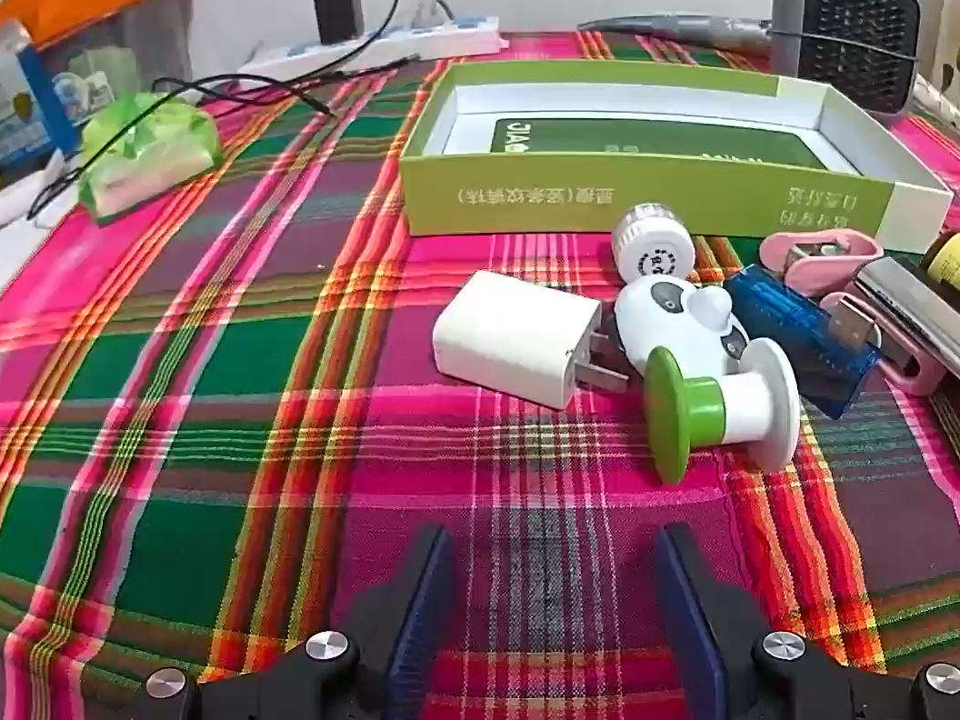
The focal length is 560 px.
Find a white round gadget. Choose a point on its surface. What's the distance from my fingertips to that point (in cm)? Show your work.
Where the fingertips would meet: pixel (550, 540), depth ≈ 13.1 cm
White round gadget: pixel (652, 242), depth ≈ 17.5 cm
Forward = object depth − fingertip depth = 17.5 − 13.1 = 4.4 cm
Right of the fingertips ≈ 3.3 cm
Down from the fingertips ≈ -8.4 cm
Distance = √(forward² + right² + down²) = √(4.4² + 3.3² + (-8.4)²) = 10.0 cm
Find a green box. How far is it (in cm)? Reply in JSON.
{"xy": [707, 131], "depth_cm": 29.4}
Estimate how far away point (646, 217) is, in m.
0.177
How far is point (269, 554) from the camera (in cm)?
12.4
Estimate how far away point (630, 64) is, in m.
0.288
